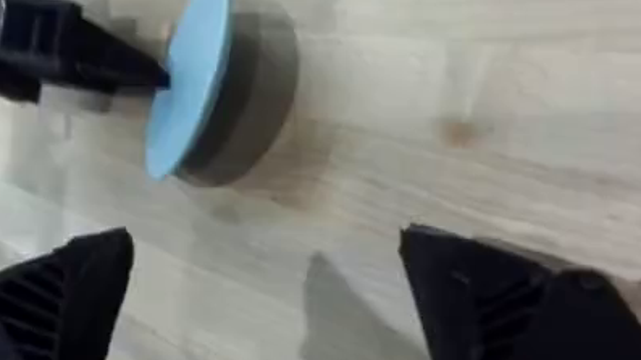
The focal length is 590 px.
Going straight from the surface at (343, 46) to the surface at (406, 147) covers 0.066 m.
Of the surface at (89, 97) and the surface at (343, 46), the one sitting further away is the surface at (89, 97).
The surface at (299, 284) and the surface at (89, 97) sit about 0.224 m from each other.
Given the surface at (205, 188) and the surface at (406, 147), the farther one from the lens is the surface at (205, 188).
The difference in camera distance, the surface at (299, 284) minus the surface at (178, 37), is -0.063 m.
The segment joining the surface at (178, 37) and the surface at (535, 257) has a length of 0.236 m.
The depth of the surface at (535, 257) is 0.237 m.
